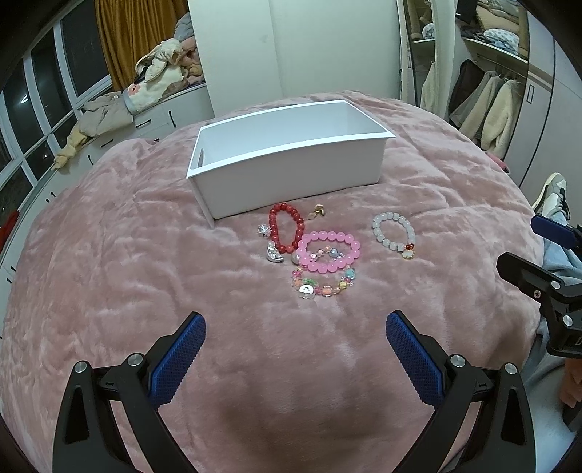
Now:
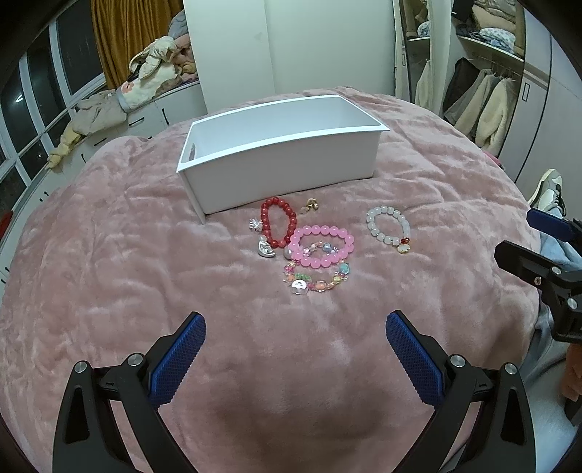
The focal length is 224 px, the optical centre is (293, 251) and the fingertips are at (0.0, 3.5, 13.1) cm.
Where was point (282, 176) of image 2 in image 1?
[291, 182]
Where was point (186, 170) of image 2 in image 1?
[195, 176]
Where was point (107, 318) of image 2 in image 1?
[117, 319]
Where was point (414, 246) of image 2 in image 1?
[419, 252]
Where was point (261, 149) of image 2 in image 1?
[270, 156]
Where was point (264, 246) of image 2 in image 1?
[272, 252]
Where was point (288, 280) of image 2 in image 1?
[295, 285]
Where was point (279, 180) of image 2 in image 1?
[288, 186]
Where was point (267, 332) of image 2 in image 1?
[275, 334]
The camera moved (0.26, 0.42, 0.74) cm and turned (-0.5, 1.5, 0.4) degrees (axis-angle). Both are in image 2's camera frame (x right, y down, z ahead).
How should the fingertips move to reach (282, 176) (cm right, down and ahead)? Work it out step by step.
Match in image 1: (291, 182)
Lens distortion: small
Without the rotation = (291, 182) rotated by (0.5, -1.5, -0.4) degrees = (285, 180)
Disparity in y = 180 − 176 = 4 px, too small to triangulate
Depth ≈ 30.1 cm
Right of the camera ≈ -1.5 cm
Down from the camera ≈ -10.4 cm
Offset = (right, down, depth) − fingertips = (-1.5, -10.4, 30.1) − (0.0, 3.5, 13.1) = (-1.5, -13.9, 17.0) cm
Between the fingers? no
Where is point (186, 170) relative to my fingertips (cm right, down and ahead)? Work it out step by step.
Match in image 1: (195, 176)
Lens distortion: too large to triangulate
Depth ≈ 24.4 cm
Right of the camera ≈ -13.4 cm
Down from the camera ≈ -10.1 cm
Offset = (right, down, depth) − fingertips = (-13.4, -10.1, 24.4) − (0.0, 3.5, 13.1) = (-13.4, -13.6, 11.3) cm
Between the fingers? no
